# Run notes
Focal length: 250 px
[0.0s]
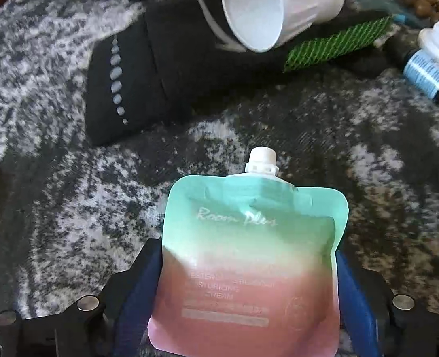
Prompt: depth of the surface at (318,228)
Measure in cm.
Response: 9.3 cm

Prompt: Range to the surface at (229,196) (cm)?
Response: 9.9 cm

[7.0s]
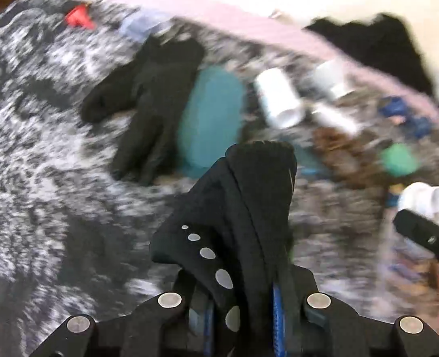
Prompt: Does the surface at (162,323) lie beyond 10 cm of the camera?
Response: no

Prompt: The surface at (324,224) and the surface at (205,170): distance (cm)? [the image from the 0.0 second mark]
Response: 6.9 cm

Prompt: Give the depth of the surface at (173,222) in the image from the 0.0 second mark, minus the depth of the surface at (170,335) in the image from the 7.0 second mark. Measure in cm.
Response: 3.5 cm

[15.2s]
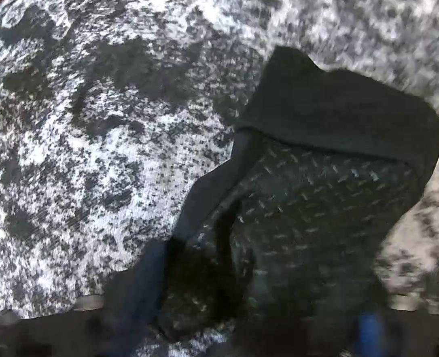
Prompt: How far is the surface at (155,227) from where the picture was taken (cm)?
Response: 12.9 cm

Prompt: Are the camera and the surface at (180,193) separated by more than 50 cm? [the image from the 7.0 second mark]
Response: no

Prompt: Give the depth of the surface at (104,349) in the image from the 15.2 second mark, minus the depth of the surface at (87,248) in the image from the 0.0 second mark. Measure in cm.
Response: -7.2 cm

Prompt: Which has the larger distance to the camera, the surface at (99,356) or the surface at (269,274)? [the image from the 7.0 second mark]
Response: the surface at (269,274)

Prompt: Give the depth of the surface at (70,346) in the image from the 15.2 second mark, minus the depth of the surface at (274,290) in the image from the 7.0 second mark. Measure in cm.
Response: -2.7 cm

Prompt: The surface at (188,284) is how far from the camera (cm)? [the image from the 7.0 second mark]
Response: 8.7 cm

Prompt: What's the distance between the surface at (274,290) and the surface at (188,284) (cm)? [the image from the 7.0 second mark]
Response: 3.0 cm

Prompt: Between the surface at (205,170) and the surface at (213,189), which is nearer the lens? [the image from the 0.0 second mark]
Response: the surface at (213,189)

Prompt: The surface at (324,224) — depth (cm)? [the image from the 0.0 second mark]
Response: 9.4 cm

